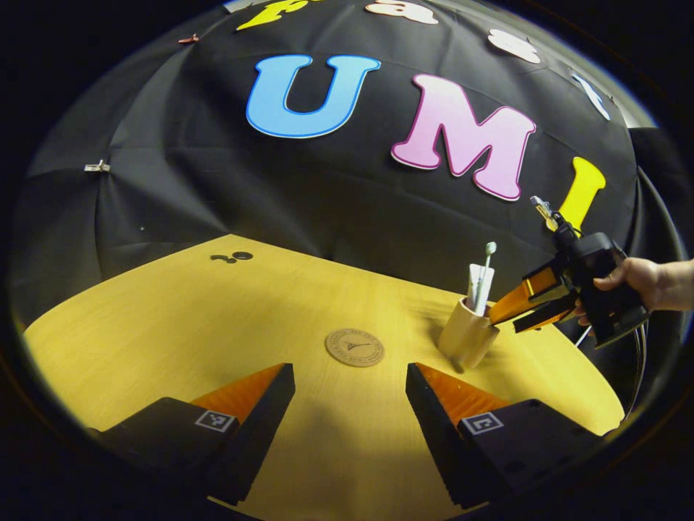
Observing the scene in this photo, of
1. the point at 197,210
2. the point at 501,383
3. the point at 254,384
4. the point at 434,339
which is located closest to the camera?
the point at 254,384

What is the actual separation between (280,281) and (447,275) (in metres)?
0.448

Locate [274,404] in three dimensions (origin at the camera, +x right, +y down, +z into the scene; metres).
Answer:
(-0.040, 0.087, 0.098)

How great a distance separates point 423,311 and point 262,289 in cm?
33.5

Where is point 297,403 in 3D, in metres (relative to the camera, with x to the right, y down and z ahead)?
(-0.053, 0.168, 0.194)

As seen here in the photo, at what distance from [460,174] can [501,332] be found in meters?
0.433

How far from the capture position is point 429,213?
0.534 meters

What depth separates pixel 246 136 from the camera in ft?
1.544

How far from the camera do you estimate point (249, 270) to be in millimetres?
467

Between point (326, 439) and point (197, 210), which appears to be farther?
point (197, 210)

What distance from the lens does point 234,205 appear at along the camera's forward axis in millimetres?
577

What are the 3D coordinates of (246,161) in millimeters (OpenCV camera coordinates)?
(-259, -292, 507)

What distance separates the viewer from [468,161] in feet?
1.487

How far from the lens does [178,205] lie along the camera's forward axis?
52.8 cm

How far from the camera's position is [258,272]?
0.467 m

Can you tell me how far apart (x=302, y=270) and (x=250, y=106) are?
50.1 centimetres

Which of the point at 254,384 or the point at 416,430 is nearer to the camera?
the point at 254,384

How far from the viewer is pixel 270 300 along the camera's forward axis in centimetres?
38.2

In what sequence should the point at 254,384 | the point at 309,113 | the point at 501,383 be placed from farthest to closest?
the point at 309,113 → the point at 501,383 → the point at 254,384

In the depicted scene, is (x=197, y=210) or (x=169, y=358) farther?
(x=197, y=210)

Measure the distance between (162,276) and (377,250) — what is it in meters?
0.514

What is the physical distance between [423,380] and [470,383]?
0.230m

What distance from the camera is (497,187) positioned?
46.7cm
